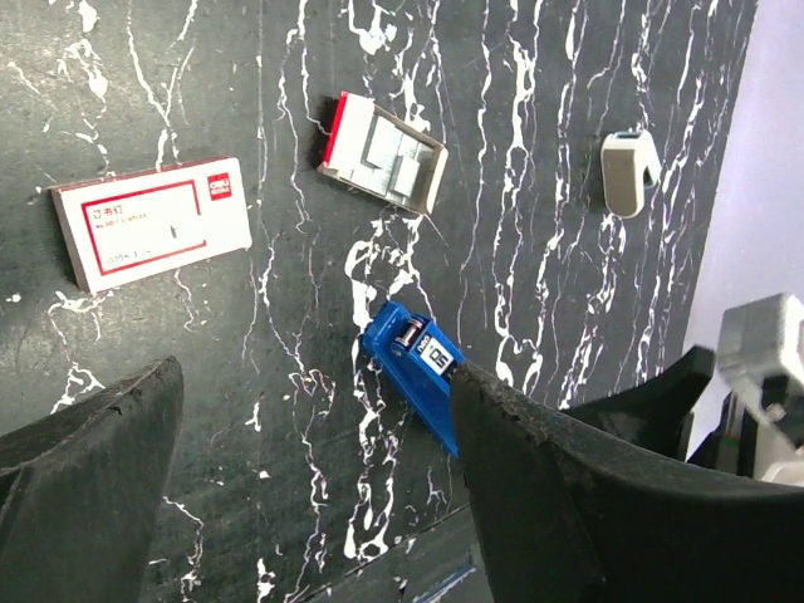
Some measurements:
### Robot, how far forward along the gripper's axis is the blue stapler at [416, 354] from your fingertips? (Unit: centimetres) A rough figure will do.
8 centimetres or so.

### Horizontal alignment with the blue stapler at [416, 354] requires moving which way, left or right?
Right!

